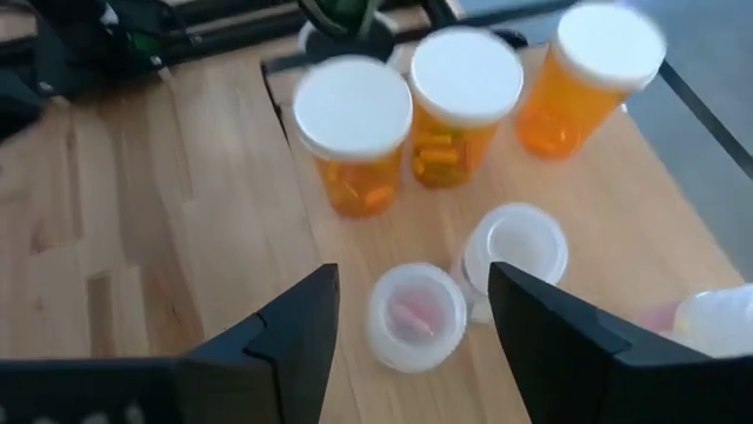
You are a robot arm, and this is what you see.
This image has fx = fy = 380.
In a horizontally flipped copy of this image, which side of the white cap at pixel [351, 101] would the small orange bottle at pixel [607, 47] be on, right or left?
Left
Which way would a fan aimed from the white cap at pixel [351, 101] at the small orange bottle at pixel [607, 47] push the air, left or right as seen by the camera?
Right
